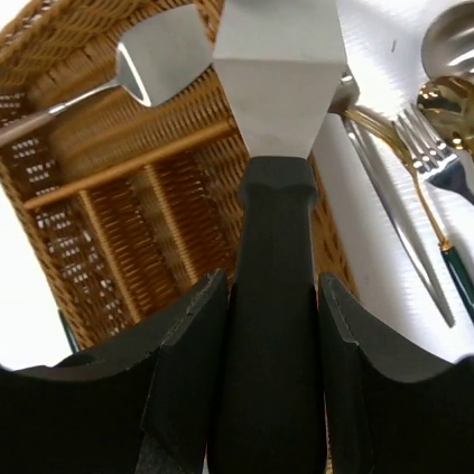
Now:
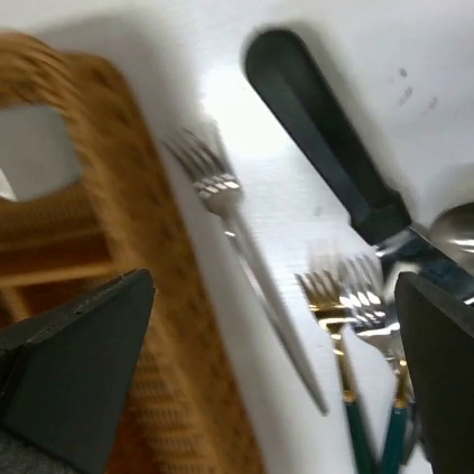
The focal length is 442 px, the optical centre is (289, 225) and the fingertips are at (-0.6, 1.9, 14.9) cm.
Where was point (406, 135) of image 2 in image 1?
out of view
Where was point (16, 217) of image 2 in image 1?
[157, 119]
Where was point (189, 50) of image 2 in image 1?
out of view
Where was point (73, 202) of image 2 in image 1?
[207, 96]
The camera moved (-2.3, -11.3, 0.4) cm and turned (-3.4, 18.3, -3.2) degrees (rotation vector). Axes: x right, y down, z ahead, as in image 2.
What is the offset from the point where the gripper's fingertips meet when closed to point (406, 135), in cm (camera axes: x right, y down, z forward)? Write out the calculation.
In image 1: out of view, so can't triangulate
Depth ≈ 23.5 cm
Right of the camera = (x − centre x) × depth / focal length = (406 − 289) × 23.5 / 442 = 6.2 cm
Down from the camera = (y − centre y) × depth / focal length = (135 − 225) × 23.5 / 442 = -4.8 cm
From the fingertips = (right, down, depth) − fingertips = (6.2, -4.8, 23.5) − (-0.6, 1.9, 14.9) = (6.8, -6.7, 8.6) cm
Is that point where the fingertips would close? no
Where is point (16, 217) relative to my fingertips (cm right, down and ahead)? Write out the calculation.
In image 1: (157, 119)
Lens distortion: small
With the camera's turn undone = (157, 119) rotated by (3.4, -18.3, 3.2) degrees = (-15, 57)
Disparity in y = 57 − 217 = -160 px
Pixels from centre = 57 − 225 = -168 px
Depth = (focal length × move down − pixels from centre × move ahead) / disparity = (442 × (-11.3) − (-168) × 0.4) / (-160) = (-4994.6 − (-67.2)) / (-160) = -4927.4 / (-160) = 30.8 cm
Right of the camera ≈ -19.3 cm
Down from the camera ≈ -0.5 cm
From the fingertips = (right, down, depth) − fingertips = (-19.3, -0.5, 30.8) − (-0.6, 1.9, 14.9) = (-18.7, -2.4, 15.9) cm
Is that point where the fingertips would close? no
